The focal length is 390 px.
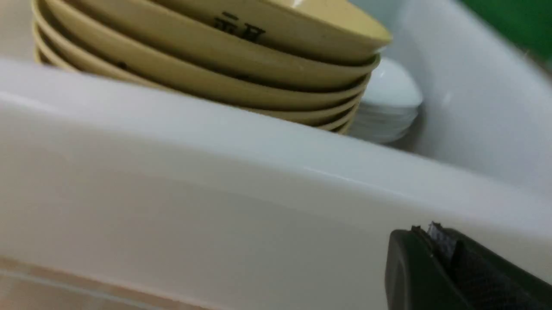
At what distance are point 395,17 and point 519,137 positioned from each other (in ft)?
1.068

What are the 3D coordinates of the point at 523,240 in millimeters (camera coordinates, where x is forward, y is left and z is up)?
(135, -85, -28)

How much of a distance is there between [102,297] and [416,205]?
175mm

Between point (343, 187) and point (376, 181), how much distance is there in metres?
0.013

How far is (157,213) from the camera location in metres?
0.135

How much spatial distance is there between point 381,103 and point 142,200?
0.298 m

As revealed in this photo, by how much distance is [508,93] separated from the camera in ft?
0.979

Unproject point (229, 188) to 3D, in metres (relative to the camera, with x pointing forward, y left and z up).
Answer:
(0.123, 0.015, -0.009)

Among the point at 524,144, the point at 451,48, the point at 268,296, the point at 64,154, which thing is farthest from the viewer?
the point at 451,48

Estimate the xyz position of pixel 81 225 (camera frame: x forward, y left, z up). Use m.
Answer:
(0.144, 0.072, -0.024)

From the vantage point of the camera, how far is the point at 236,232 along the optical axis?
139mm

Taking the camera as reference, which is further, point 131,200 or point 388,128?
point 388,128

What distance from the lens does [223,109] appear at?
0.135 meters

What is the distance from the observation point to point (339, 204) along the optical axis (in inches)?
4.94

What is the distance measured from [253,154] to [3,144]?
7.5 centimetres

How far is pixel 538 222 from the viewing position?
0.140m

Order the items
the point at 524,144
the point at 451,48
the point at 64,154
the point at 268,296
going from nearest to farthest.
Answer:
the point at 64,154, the point at 268,296, the point at 524,144, the point at 451,48

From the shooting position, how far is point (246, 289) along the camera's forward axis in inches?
6.69

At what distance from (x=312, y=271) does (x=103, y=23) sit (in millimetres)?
129

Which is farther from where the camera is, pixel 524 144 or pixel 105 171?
pixel 524 144

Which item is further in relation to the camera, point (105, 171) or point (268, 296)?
point (268, 296)

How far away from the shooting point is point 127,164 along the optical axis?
0.388ft

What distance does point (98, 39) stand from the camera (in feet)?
0.521
